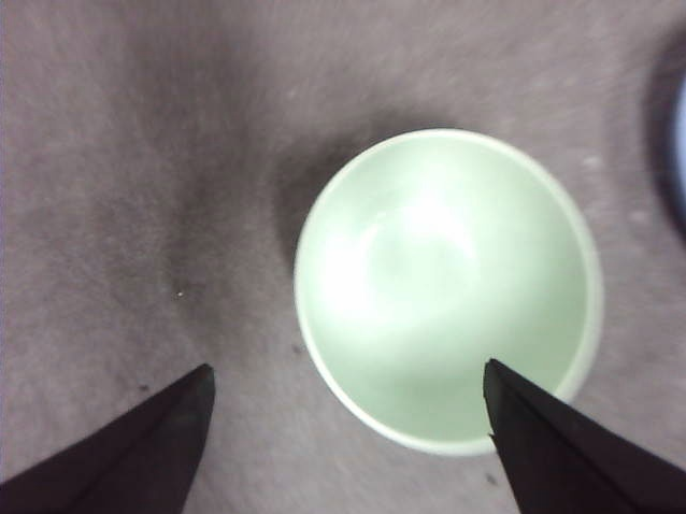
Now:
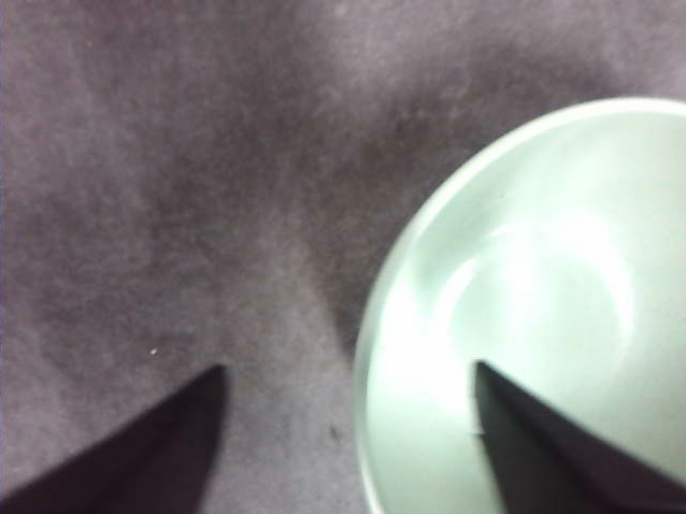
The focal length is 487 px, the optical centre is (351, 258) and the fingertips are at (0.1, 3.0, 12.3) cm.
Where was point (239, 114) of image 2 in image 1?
[232, 152]
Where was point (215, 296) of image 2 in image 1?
[219, 259]
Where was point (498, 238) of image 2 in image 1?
[389, 213]
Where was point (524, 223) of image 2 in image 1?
[405, 207]
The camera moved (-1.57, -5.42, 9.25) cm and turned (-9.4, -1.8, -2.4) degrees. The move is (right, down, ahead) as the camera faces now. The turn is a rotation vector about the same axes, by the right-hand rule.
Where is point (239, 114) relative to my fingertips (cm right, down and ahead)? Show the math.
Match in image 1: (232, 152)
Lens distortion: small
Without the rotation = (232, 152) rotated by (9.4, 1.8, 2.4) degrees = (249, 61)
Shift in y = 61 − 114 = -53 px
Pixels from centre = 61 − 258 = -197 px
Depth = (focal length × move down − pixels from centre × move ahead) / shift = (487 × (-5.42) − (-197) × 9.25) / (-53) = (-2639.54 − (-1822.25)) / (-53) = -817.29 / (-53) = 15.4 cm
Right of the camera = (x − centre x) × depth / focal length = (239 − 351) × 15.4 / 487 = -3.5 cm
Down from the camera = (y − centre y) × depth / focal length = (114 − 258) × 15.4 / 487 = -4.6 cm
Offset = (right, down, depth) − fingertips = (-3.5, -4.6, 15.4) − (0.1, 3.0, 12.3) = (-3.6, -7.6, 3.1) cm
Between the fingers? no
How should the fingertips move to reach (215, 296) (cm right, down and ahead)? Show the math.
Match in image 1: (219, 259)
Lens distortion: small
Without the rotation = (219, 259) rotated by (9.4, 1.8, 2.4) degrees = (235, 173)
Shift in y = 173 − 296 = -123 px
Pixels from centre = 173 − 258 = -85 px
Depth = (focal length × move down − pixels from centre × move ahead) / shift = (487 × (-5.42) − (-85) × 9.25) / (-123) = (-2639.54 − (-786.25)) / (-123) = -1853.29 / (-123) = 15.1 cm
Right of the camera = (x − centre x) × depth / focal length = (215 − 351) × 15.1 / 487 = -4.2 cm
Down from the camera = (y − centre y) × depth / focal length = (296 − 258) × 15.1 / 487 = 1.2 cm
Offset = (right, down, depth) − fingertips = (-4.2, 1.2, 15.1) − (0.1, 3.0, 12.3) = (-4.3, -1.8, 2.8) cm
Between the fingers? no
